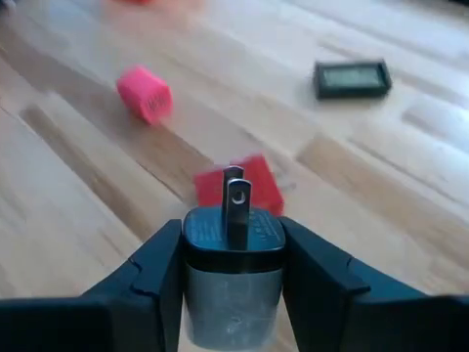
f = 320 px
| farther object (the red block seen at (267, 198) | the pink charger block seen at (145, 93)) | The pink charger block |
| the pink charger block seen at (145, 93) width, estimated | 3.7 cm |
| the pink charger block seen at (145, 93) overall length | 5.4 cm |
